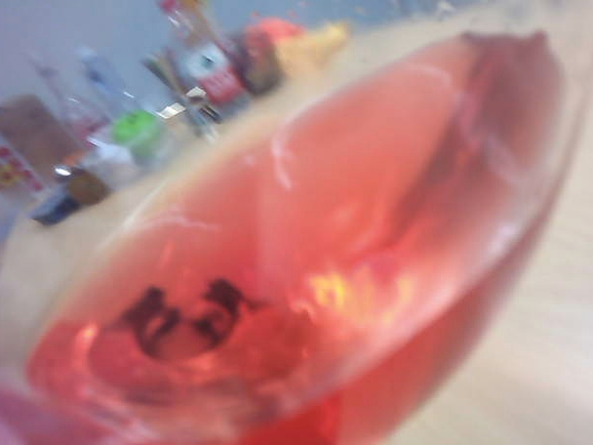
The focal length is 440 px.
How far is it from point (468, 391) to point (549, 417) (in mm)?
35

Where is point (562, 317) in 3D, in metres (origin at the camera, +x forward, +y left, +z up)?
(0.211, -0.127, -0.045)

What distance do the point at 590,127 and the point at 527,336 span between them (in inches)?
7.36

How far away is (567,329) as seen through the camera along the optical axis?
0.673ft

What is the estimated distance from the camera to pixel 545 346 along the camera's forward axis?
204 millimetres

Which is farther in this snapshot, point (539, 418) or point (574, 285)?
point (574, 285)

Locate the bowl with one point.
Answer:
[311,276]

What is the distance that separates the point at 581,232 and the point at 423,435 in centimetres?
14.3

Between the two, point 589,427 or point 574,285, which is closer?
point 589,427

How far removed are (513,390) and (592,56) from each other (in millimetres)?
337

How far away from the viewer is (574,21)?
455 mm

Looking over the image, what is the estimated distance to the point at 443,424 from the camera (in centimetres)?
20.0

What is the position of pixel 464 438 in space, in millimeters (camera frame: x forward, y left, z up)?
(190, -72, -92)

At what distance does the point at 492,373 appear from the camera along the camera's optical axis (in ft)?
0.678

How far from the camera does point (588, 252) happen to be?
0.763ft

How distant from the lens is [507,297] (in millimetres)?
235

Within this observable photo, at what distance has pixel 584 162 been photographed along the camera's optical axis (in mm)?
287
